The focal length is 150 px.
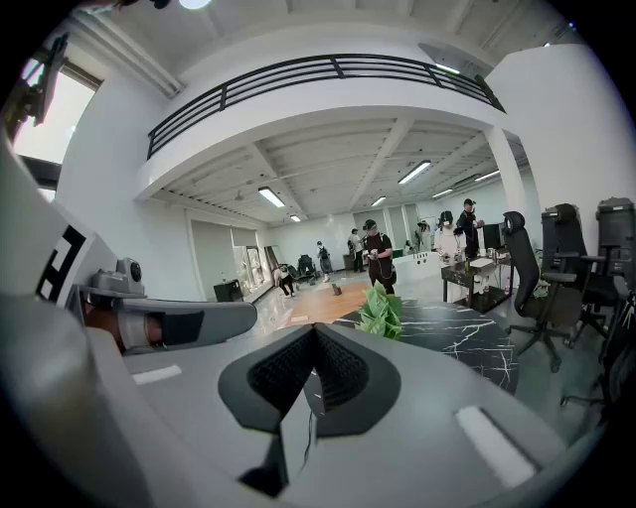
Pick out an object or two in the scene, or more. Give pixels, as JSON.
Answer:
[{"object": "table", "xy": [467, 337]}, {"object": "plant", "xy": [381, 309]}]

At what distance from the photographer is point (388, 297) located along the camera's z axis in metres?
0.45

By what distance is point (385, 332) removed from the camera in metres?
0.40

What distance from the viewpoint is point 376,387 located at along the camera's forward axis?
0.216ft

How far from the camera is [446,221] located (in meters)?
1.69
